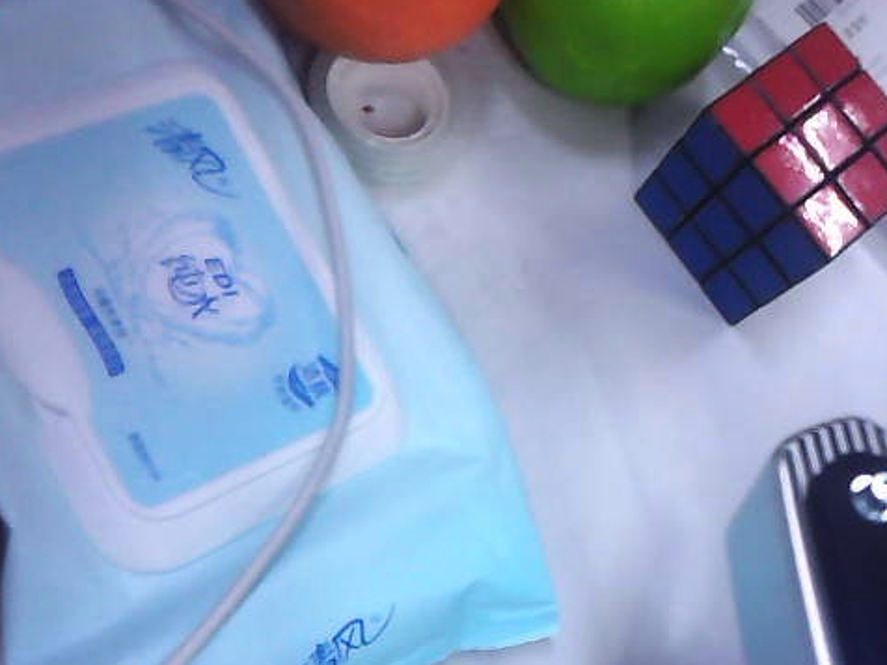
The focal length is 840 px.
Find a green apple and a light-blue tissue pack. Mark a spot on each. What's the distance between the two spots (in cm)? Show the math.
Green apple: pixel (625, 28), depth ≈ 24.4 cm
Light-blue tissue pack: pixel (198, 420), depth ≈ 20.0 cm
Difference across the image ≈ 15.4 cm
Depth difference = 24.4 − 20.0 = 4.4 cm
Distance = √(difference across the image² + depth difference²) = √(15.4² + 4.4²) = 16.0 cm
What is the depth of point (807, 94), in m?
0.250
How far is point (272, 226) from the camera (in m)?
0.213
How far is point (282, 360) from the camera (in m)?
0.208
